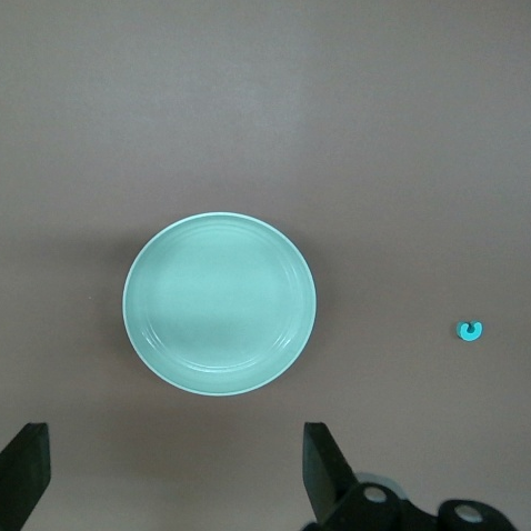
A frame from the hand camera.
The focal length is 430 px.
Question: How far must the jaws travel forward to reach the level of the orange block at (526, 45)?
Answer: Not in this picture.

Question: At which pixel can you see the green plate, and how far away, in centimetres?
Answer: (219, 303), 46.3 cm

